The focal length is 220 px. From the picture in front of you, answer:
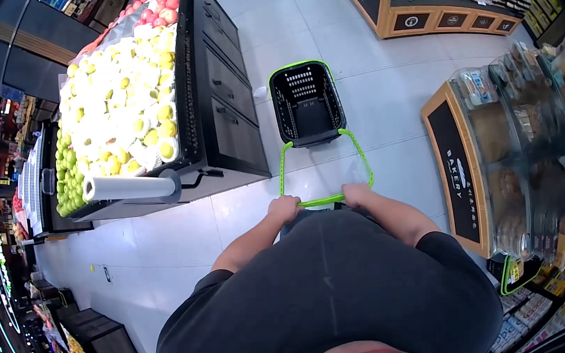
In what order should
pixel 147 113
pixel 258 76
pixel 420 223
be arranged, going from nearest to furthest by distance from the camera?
1. pixel 420 223
2. pixel 147 113
3. pixel 258 76

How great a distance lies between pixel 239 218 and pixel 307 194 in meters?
0.552

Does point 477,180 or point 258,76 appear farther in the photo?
point 258,76

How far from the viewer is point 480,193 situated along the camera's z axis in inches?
29.57

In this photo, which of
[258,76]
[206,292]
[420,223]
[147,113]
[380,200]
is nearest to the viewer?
[206,292]

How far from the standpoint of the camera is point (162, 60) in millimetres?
708

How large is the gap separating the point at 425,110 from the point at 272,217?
135.7 centimetres

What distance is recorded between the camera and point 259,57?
5.570 feet

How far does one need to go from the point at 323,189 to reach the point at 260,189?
46.8 cm

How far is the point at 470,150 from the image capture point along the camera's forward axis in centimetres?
78.9

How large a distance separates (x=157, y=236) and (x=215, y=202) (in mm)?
831

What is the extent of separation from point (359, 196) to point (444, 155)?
3.241 feet

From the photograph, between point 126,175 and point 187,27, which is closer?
point 126,175

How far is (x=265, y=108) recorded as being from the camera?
1606 millimetres

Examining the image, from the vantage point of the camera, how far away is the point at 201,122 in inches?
31.96

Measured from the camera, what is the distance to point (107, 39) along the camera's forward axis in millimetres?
748

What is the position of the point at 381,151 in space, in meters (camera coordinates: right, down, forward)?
(0.603, -0.152, 1.211)

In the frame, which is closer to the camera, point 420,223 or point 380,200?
point 420,223

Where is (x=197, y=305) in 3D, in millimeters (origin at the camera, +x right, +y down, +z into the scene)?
(-105, 158, 215)

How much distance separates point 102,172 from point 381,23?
205.9 centimetres

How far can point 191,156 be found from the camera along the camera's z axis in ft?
2.443

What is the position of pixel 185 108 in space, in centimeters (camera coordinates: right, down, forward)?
(-39.0, -27.5, 77.3)

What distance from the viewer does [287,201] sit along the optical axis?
68.5 centimetres
